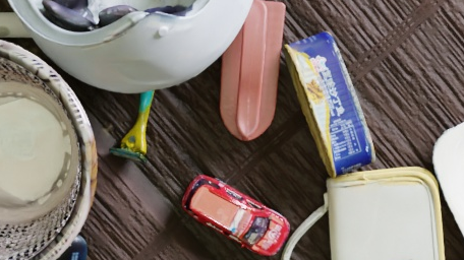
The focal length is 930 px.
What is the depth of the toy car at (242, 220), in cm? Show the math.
Edge pixels: (186, 188), (284, 245)
True span: about 12.1 cm
Apparent span = sqrt((284 - 186)^2 + (245 - 188)^2) = 113 px
Depth = focal length * true span / apparent span = 930 * 12.1 / 113 = 99.6 cm
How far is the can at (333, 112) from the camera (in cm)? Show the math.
Edge pixels: (306, 37), (355, 170)
True span: about 14.7 cm
Apparent span = sqrt((355 - 306)^2 + (170 - 37)^2) = 142 px
Depth = focal length * true span / apparent span = 930 * 14.7 / 142 = 96.3 cm
